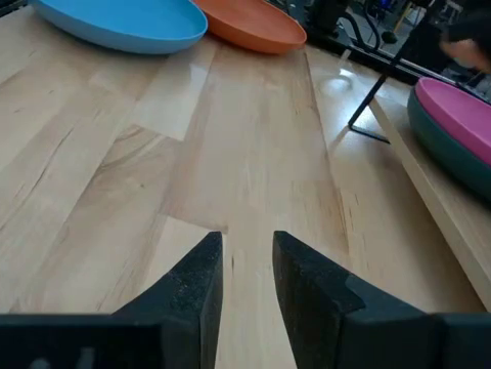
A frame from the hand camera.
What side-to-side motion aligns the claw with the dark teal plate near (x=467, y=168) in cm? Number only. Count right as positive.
17.1
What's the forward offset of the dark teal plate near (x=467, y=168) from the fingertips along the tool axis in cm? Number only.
13.7
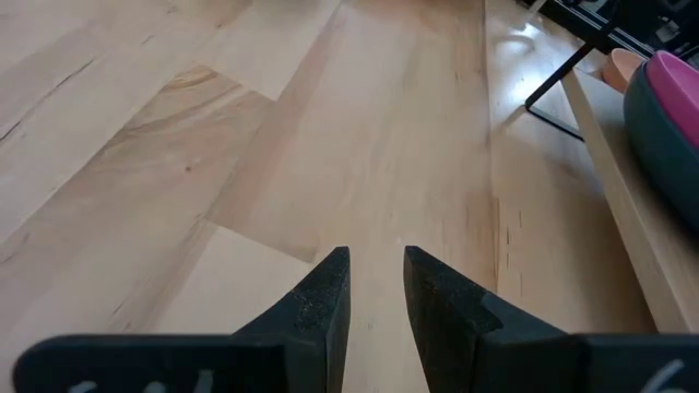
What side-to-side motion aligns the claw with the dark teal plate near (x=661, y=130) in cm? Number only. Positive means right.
14.8
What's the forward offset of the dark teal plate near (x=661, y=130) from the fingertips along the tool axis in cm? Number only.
8.4
